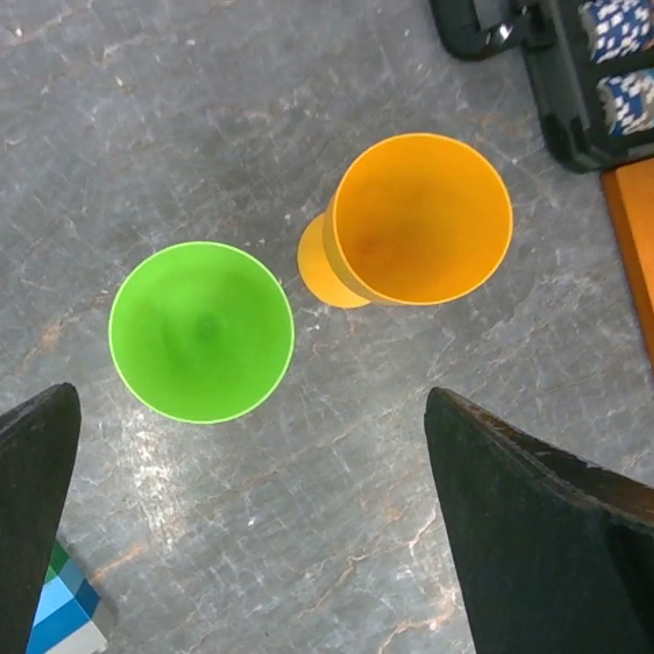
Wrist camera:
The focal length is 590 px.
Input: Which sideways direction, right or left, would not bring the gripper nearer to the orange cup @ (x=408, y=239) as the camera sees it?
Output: left
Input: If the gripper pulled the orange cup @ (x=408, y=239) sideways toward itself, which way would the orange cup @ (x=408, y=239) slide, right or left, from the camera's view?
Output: left
